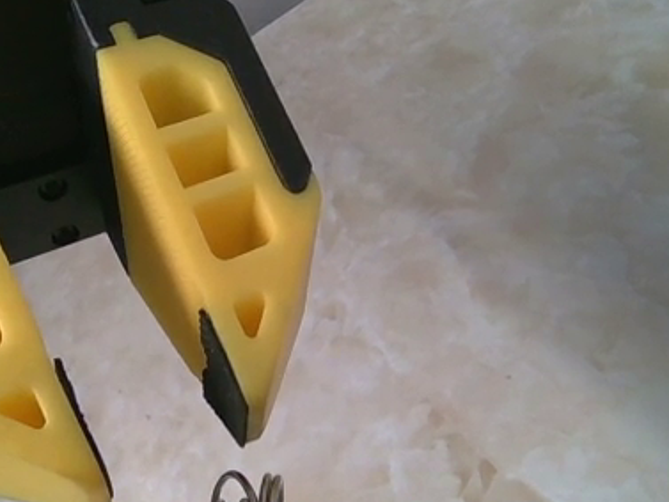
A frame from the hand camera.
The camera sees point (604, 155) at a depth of 40.7 centimetres.
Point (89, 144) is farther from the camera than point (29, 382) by 5.7 centimetres.
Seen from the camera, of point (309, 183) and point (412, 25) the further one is point (412, 25).
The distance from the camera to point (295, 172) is 11.1 centimetres.
